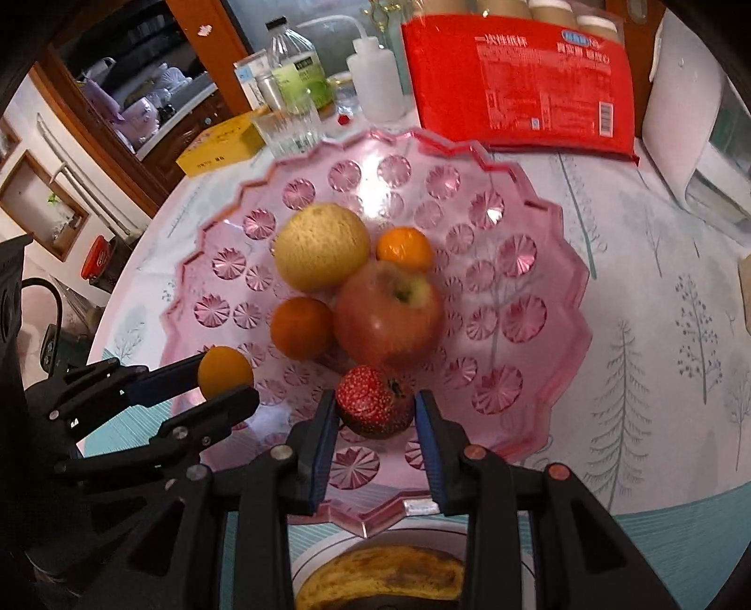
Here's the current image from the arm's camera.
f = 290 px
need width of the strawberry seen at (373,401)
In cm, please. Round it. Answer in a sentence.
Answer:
For the strawberry seen at (373,401), the width is 3cm.
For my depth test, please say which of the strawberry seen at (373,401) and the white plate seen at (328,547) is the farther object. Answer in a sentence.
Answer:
Between the strawberry seen at (373,401) and the white plate seen at (328,547), the object deeper in the scene is the white plate.
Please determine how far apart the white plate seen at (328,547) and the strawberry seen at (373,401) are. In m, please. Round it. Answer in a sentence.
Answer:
The actual distance between the white plate seen at (328,547) and the strawberry seen at (373,401) is close to 0.14m.
